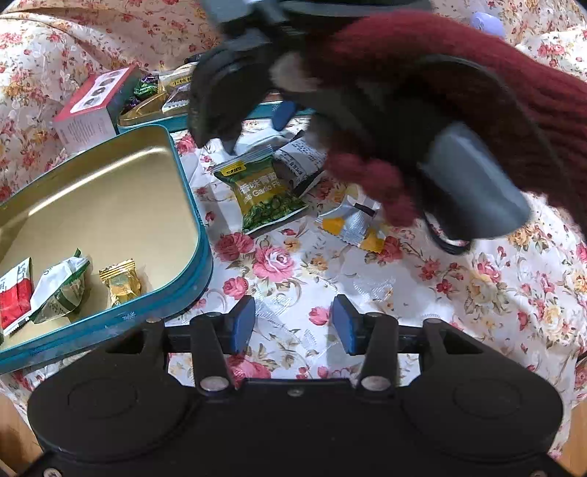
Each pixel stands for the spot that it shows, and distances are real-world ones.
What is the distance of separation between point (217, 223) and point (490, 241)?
23.4cm

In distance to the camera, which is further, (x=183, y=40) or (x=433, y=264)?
(x=183, y=40)

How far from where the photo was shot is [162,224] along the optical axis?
0.207 m

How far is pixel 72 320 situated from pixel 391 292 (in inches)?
9.29

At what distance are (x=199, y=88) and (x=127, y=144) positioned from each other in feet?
0.604

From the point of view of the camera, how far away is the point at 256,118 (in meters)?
0.306

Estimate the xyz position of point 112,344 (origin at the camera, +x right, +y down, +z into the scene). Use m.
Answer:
(-0.059, 0.034, 0.068)

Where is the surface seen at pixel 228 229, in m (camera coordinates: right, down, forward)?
(-0.052, -0.008, 0.205)

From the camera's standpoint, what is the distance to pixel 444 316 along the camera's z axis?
0.158 m

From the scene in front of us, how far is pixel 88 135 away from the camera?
0.903ft

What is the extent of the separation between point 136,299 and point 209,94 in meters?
0.118

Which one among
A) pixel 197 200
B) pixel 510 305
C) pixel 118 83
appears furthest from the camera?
pixel 118 83

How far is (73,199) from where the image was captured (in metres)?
0.227

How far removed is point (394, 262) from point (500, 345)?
10.3cm

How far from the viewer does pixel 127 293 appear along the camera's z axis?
0.482 ft

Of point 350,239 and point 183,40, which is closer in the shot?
point 350,239

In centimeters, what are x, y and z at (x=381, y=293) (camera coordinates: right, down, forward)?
(5.6, 3.6, 17.2)

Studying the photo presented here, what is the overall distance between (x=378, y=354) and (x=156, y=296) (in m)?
0.119

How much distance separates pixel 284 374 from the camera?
140 millimetres

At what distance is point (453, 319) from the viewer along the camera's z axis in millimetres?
155

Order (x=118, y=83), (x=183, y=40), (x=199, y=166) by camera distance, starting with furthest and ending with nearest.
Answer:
1. (x=183, y=40)
2. (x=118, y=83)
3. (x=199, y=166)

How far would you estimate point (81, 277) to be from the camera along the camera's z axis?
6.24 inches

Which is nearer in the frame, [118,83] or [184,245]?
[184,245]
